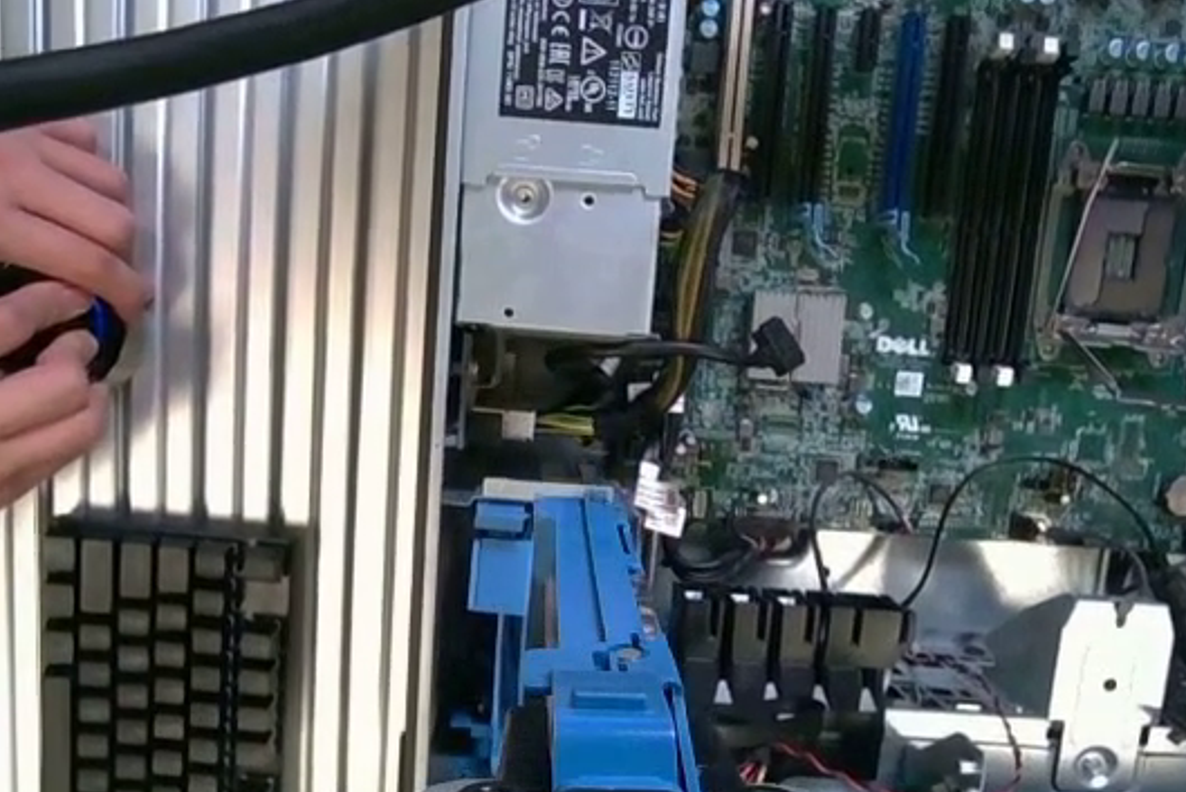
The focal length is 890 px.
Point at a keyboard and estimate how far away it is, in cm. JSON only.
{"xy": [162, 703], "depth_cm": 44.2}
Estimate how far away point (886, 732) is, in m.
0.37
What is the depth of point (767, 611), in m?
0.37
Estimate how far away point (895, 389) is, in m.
0.43
